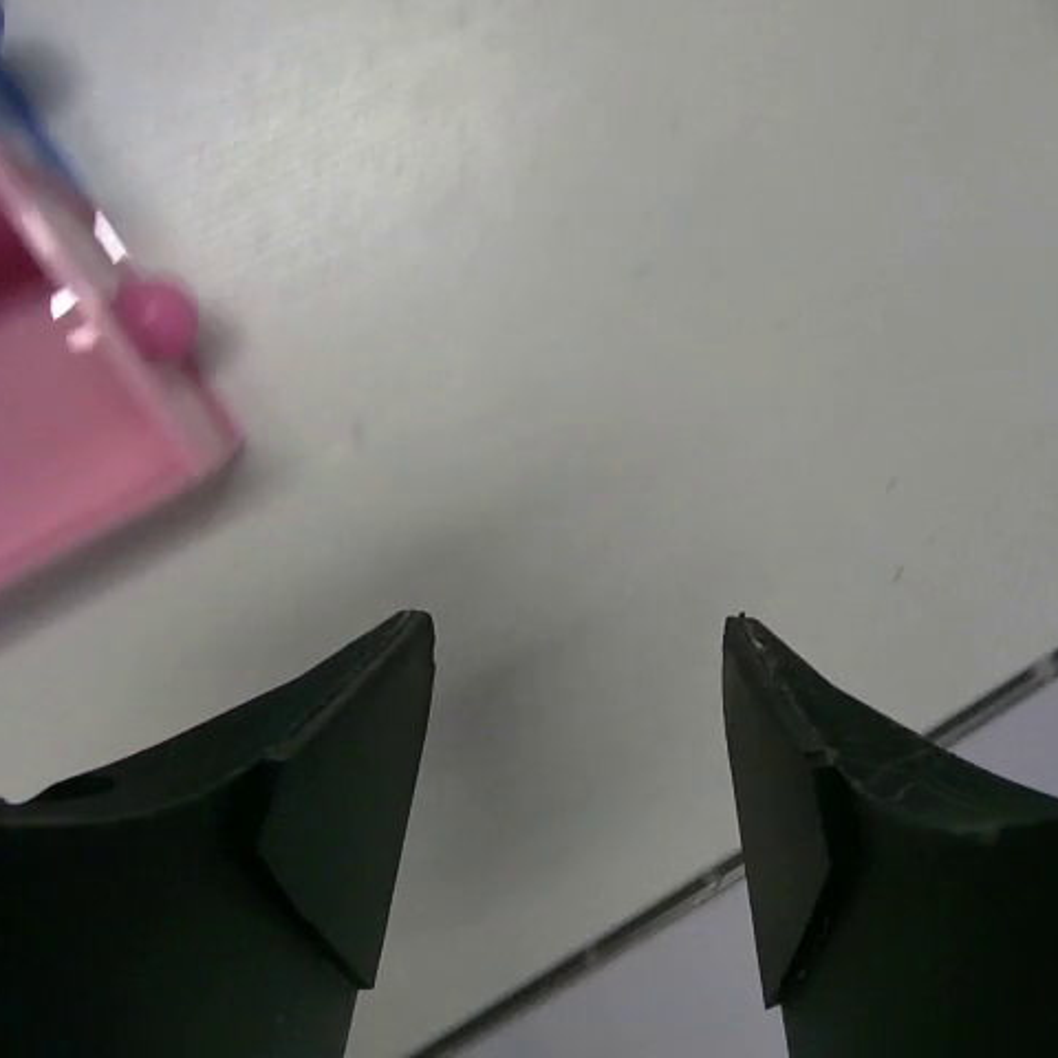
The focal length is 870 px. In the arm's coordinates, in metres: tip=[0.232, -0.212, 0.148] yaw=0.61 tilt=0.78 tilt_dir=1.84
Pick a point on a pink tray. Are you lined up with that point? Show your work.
Pink tray: at (60, 430)
Where the gripper would land if lowered vertically: (459, 527)
Gap right in the image: about -0.110 m
Gap up in the image: about 0.033 m
Image right, in the arm's axes = (cos(yaw), sin(yaw)) = (cos(0.61), sin(0.61)) = (0.820, 0.573)
Image up, in the arm's axes = (-sin(yaw), cos(yaw)) = (-0.573, 0.820)
Move = gap right * image right + gap up * image up = -0.110 * (0.820, 0.573) + 0.033 * (-0.573, 0.820) = (-0.109, -0.036) m
Goal = tip + move = (0.232, -0.212) + (-0.109, -0.036) = (0.123, -0.248) m
Length of the move = sqrt((-0.109)^2 + (-0.036)^2) = 0.115 m
Lined up (within 0.02 m)? 0.115 >= 0.02, so no
